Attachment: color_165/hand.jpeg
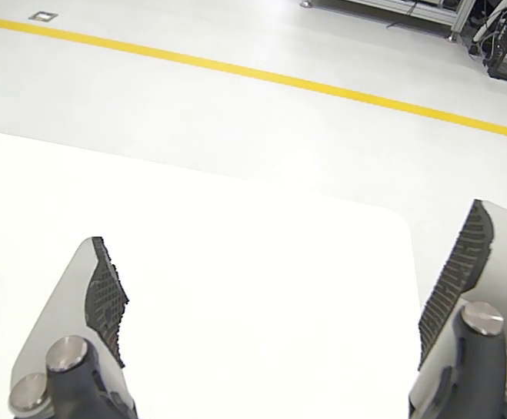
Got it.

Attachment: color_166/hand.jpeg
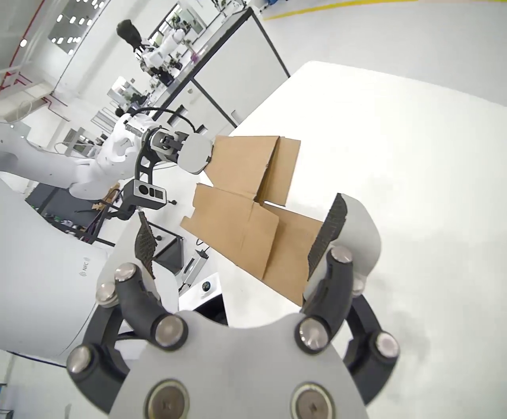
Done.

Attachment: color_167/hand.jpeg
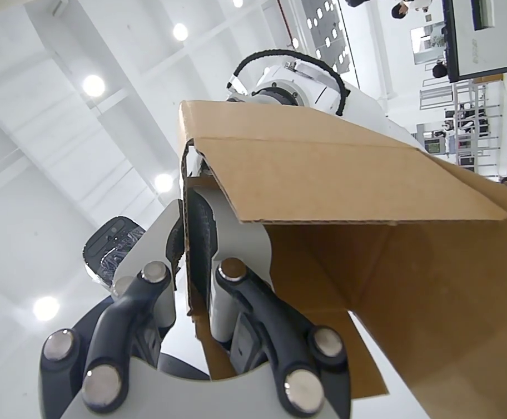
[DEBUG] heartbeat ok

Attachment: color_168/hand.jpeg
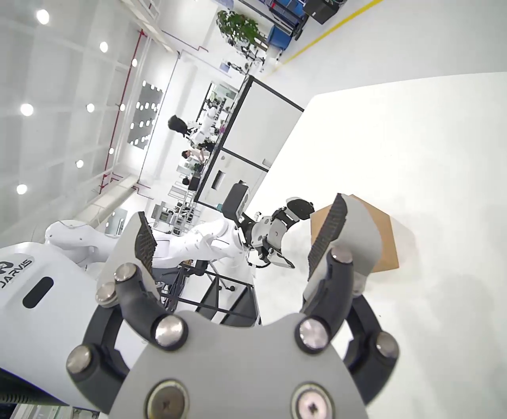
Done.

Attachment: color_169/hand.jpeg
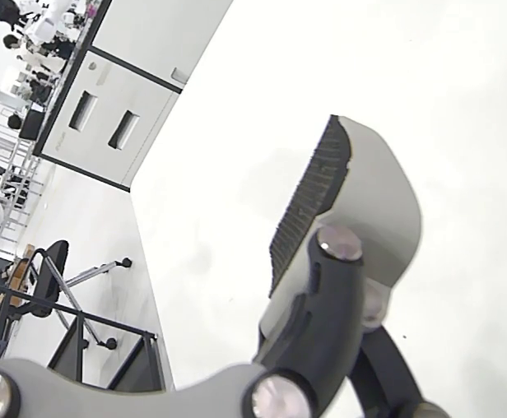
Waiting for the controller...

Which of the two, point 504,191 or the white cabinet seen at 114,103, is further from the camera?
The white cabinet seen at 114,103.
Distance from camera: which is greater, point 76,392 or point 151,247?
Point 151,247.
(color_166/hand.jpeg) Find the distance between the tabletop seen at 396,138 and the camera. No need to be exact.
0.3 metres.
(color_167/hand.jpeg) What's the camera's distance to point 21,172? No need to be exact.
2.9 metres.
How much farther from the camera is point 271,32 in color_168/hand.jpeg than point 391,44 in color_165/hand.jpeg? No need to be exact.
1.1 metres.
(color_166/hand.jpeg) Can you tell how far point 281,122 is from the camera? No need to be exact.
0.6 metres.
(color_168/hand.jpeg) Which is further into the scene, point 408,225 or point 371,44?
Point 371,44.
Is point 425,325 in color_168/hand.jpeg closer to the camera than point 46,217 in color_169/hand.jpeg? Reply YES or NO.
YES.
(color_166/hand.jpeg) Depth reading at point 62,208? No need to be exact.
2.2 metres.
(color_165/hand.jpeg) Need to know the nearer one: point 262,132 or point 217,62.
Point 262,132.
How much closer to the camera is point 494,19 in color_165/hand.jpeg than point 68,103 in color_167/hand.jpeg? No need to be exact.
0.6 metres.
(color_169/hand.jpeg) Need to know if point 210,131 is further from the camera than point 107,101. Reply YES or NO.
NO.
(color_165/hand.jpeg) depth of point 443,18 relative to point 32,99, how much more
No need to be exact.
0.8 metres.
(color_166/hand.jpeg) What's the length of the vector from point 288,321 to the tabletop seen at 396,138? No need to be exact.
0.4 metres.
